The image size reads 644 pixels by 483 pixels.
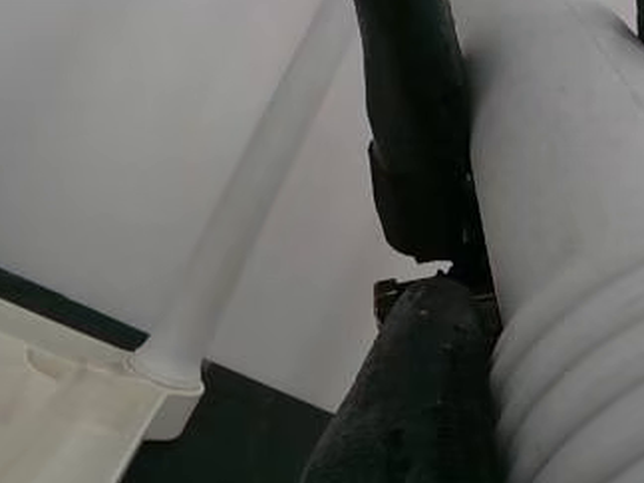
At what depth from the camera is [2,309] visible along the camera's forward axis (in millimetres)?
512

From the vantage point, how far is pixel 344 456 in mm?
68

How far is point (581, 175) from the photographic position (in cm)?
8.0

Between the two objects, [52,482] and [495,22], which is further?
[52,482]

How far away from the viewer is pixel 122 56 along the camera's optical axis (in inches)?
22.64

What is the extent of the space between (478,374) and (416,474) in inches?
0.40

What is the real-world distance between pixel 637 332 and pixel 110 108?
54.6 cm

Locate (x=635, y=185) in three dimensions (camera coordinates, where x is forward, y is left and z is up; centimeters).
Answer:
(7.4, -2.9, 0.5)

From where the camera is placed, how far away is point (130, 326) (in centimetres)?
58.9

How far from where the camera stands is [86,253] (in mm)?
591

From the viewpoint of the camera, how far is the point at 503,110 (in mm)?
104

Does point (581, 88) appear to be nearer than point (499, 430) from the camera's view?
No

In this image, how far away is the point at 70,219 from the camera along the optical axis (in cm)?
59.1

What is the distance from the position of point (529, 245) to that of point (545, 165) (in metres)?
0.012

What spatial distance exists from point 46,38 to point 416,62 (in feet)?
1.723

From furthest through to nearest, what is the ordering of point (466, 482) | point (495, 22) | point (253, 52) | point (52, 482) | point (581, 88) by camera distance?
point (253, 52) → point (52, 482) → point (495, 22) → point (581, 88) → point (466, 482)

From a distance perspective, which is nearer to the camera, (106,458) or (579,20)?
(579,20)

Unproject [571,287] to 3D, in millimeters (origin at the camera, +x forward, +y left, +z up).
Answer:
(70, -22, -4)

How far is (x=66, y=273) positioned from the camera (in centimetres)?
59.4

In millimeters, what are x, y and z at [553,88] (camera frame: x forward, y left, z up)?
(99, -29, 19)

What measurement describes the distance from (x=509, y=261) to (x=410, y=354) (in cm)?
1.7

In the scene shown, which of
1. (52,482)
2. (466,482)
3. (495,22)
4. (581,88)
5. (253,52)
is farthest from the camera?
(253,52)
